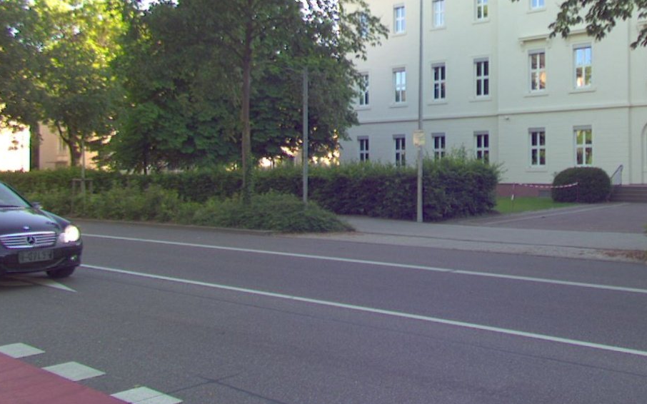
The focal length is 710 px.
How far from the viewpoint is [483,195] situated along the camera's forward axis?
2428 centimetres

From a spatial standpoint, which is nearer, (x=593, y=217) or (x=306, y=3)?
(x=306, y=3)

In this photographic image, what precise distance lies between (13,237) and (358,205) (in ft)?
49.6

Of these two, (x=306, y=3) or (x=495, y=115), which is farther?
(x=495, y=115)

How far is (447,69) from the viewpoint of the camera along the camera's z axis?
134ft

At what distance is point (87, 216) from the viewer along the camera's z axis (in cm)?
2485

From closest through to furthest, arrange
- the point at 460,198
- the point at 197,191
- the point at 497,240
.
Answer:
the point at 497,240
the point at 460,198
the point at 197,191

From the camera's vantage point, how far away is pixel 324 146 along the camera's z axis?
34.2 metres

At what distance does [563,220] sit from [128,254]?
14652 mm

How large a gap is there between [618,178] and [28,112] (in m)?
26.7

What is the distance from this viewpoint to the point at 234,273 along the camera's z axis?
1090 centimetres

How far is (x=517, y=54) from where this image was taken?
122ft

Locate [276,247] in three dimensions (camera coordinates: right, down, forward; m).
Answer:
(-0.96, 0.93, 15.56)

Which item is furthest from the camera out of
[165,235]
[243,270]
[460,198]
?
[460,198]

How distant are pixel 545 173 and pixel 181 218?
841 inches

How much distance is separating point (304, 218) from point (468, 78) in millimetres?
23813

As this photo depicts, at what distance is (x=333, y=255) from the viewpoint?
1358cm

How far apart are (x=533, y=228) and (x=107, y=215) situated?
13.9 m

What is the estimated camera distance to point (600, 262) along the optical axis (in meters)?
12.3

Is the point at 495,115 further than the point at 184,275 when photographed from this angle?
Yes

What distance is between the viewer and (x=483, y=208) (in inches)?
952

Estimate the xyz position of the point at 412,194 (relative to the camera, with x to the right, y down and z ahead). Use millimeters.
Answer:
(2895, -246, 22758)

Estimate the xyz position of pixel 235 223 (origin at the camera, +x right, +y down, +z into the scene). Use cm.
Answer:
(-234, 53, 1990)
